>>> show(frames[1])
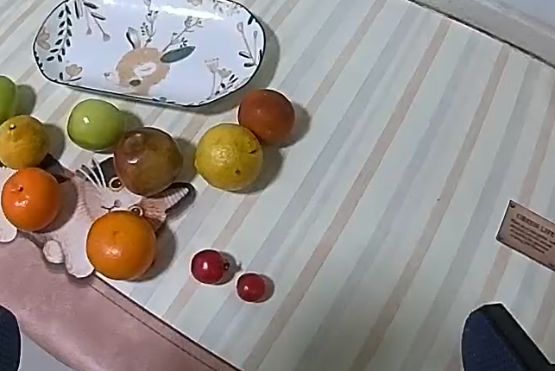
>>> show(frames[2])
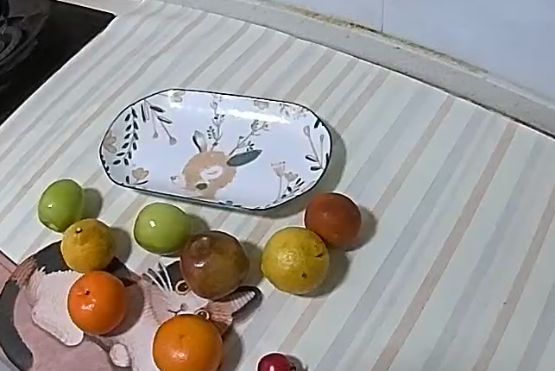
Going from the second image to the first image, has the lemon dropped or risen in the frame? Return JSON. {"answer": "risen"}
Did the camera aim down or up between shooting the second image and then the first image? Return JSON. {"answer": "down"}
